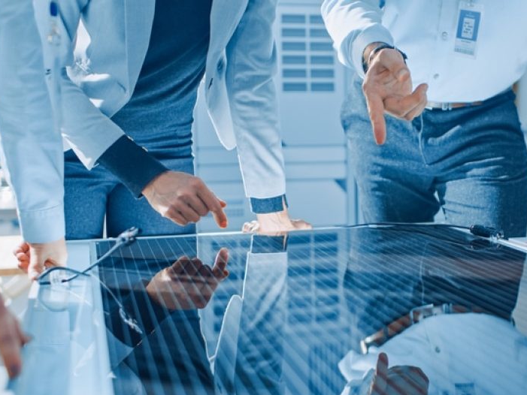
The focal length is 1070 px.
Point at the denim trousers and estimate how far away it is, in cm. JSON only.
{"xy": [442, 165], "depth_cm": 225.2}
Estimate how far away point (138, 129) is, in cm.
225.6
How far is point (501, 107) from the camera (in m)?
2.263
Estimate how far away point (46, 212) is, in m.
1.882
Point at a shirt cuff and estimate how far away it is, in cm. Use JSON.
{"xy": [131, 164], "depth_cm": 202.6}
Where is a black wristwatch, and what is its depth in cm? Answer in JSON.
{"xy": [374, 52], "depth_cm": 199.0}
